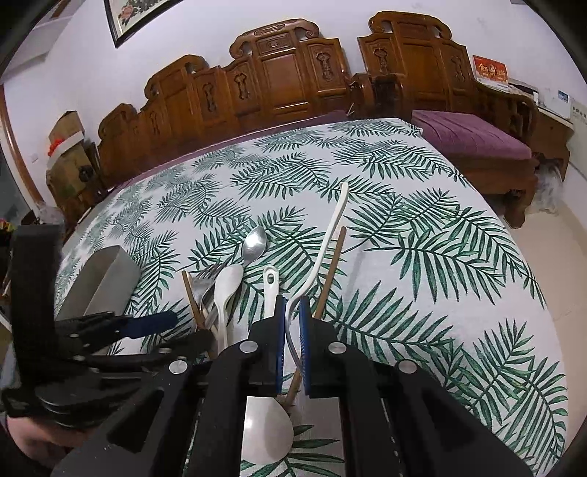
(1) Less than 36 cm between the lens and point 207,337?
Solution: Yes.
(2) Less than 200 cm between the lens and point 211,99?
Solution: Yes.
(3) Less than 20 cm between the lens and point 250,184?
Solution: No.
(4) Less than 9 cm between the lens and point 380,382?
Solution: Yes.
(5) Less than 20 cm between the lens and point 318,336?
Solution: Yes.
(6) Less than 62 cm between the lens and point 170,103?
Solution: No.
